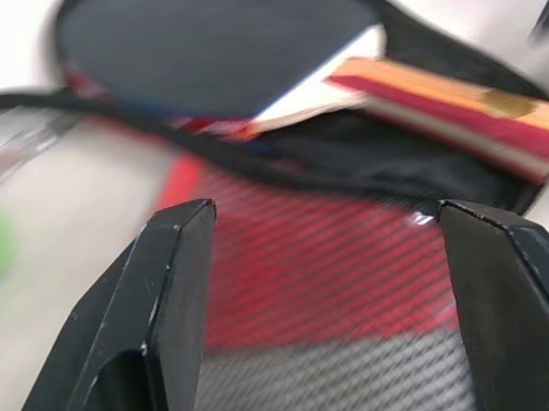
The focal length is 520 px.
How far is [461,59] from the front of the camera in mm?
256

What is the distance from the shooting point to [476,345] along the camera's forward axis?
0.09 m

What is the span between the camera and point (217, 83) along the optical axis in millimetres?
233

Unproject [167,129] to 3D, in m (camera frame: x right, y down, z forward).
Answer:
(-0.044, -0.031, 0.209)

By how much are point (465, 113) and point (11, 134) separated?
0.19 meters

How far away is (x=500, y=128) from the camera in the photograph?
0.19 metres

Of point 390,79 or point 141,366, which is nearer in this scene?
point 141,366

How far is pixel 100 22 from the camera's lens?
0.887 feet

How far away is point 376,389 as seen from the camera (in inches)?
5.88

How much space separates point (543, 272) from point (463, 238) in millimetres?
24

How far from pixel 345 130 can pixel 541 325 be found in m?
0.16

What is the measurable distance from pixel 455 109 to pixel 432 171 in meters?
0.03

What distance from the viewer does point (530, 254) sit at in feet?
0.24

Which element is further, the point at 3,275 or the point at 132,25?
the point at 132,25

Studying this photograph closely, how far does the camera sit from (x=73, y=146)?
221 millimetres

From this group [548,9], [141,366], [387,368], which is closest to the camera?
[141,366]

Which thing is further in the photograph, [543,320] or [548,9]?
[548,9]

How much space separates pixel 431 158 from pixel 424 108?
2.0cm

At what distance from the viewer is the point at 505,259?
76mm

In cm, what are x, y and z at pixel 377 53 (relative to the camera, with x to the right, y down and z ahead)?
(5.3, -7.8, 25.8)

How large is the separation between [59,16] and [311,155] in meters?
0.17

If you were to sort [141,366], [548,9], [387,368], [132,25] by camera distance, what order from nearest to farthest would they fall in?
[141,366], [387,368], [548,9], [132,25]

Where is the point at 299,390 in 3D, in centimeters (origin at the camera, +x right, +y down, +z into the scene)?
(0.7, 5.3, 15.0)
